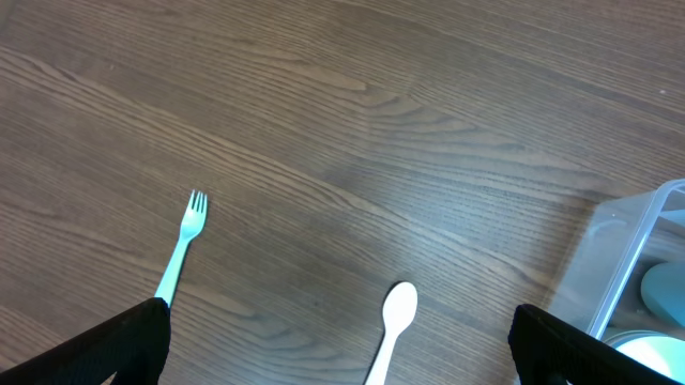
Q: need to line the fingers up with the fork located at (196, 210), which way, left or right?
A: left
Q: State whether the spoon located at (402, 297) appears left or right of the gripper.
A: right
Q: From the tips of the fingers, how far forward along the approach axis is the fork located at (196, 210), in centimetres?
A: 27.0
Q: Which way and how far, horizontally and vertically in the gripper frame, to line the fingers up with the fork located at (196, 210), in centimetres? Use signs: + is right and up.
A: [-16.6, -11.6]
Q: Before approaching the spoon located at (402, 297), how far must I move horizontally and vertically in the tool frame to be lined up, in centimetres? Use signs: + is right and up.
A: [6.2, -18.5]
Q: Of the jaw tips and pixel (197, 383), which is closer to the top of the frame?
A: the jaw tips
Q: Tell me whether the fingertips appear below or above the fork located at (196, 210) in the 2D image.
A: below
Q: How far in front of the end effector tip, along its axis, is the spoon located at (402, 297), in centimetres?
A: 20.7
